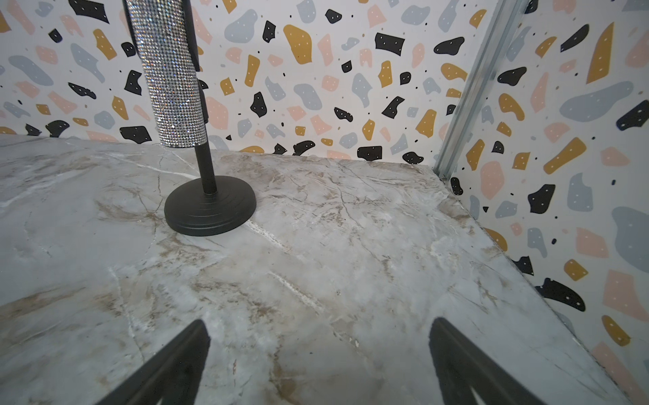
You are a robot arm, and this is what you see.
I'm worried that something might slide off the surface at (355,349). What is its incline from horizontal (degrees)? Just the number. 0
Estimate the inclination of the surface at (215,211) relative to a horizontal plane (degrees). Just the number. 9
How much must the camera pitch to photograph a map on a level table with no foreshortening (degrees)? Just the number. 55
